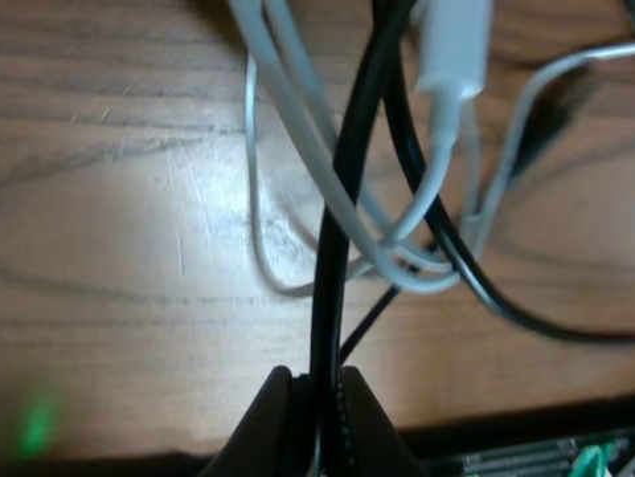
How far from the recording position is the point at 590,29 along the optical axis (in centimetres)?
14.0

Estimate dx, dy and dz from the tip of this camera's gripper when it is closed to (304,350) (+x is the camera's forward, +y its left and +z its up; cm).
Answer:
(11.6, 0.5, -2.1)

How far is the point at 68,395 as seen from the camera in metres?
0.201

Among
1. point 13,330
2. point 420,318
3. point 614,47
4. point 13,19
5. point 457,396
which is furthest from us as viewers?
point 457,396

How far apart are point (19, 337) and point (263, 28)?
0.157 m

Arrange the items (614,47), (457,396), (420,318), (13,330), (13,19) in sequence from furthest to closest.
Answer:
1. (457,396)
2. (420,318)
3. (13,330)
4. (614,47)
5. (13,19)

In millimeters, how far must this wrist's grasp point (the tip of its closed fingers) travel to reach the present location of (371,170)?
88

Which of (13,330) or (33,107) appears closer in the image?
(33,107)

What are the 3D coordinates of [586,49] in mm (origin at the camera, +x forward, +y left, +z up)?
(144, -91, 64)

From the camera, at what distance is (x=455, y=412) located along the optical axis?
0.901ft

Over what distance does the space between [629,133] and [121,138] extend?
7.40 inches

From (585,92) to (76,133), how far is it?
17.3 centimetres

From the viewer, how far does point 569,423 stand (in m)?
0.289

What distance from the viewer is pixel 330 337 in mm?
74

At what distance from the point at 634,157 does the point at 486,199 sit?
0.064 m

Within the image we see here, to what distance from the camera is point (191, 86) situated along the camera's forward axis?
129 millimetres

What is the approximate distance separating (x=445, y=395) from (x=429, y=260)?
12.0 centimetres

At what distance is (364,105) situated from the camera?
74 millimetres

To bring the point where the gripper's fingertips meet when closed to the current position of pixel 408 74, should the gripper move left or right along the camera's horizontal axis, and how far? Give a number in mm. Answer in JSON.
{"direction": "right", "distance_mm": 30}

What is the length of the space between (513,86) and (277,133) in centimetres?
8.3

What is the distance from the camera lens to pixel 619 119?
16.3cm

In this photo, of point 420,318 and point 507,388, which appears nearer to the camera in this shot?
point 420,318

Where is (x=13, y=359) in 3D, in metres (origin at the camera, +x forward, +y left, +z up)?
(0.182, 0.130, -0.052)

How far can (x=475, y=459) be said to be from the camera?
0.275 meters

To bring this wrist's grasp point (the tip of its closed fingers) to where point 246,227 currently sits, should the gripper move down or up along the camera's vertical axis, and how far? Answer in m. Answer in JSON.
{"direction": "up", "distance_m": 0.038}

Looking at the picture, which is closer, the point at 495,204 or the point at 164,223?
the point at 164,223

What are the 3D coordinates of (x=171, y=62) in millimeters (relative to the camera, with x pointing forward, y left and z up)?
(124, 42, 51)
